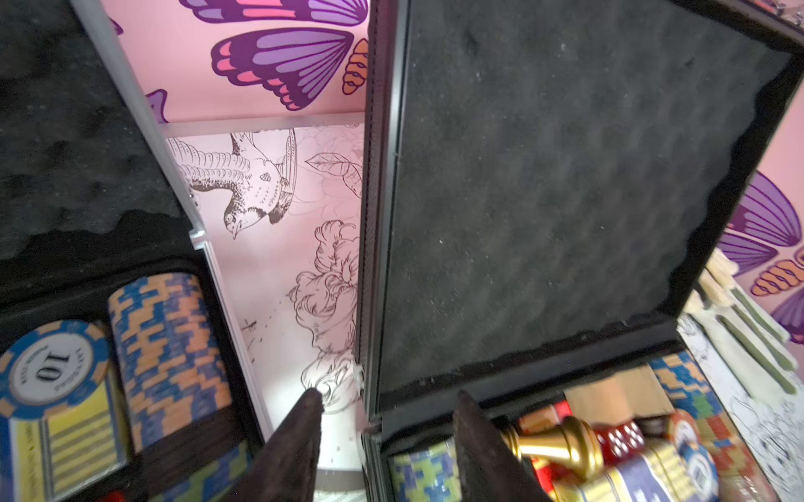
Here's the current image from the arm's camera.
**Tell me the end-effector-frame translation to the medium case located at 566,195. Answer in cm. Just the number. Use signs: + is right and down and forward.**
+9.3, -4.3, +8.1

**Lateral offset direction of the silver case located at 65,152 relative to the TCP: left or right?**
left

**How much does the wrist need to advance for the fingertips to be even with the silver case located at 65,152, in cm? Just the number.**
4.7

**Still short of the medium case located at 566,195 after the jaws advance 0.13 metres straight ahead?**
No.

